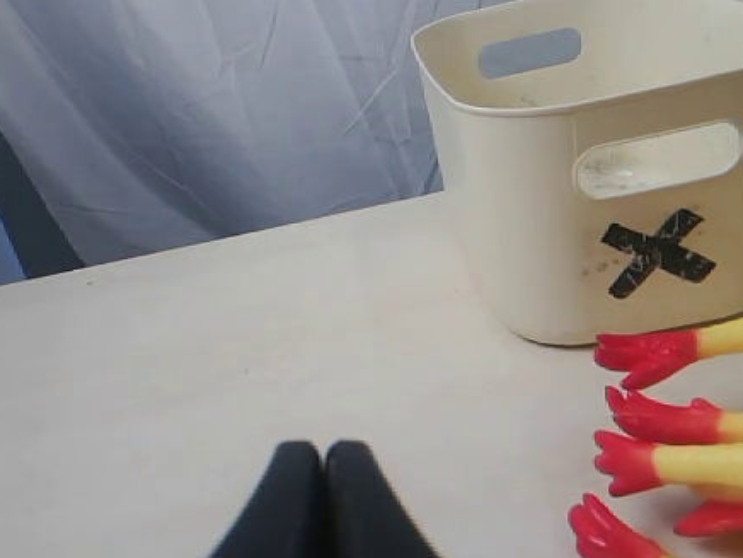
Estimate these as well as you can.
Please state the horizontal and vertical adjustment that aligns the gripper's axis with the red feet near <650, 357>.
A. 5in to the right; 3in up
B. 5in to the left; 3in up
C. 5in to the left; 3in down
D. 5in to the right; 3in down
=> D
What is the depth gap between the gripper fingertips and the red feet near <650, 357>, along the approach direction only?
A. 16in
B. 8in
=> B
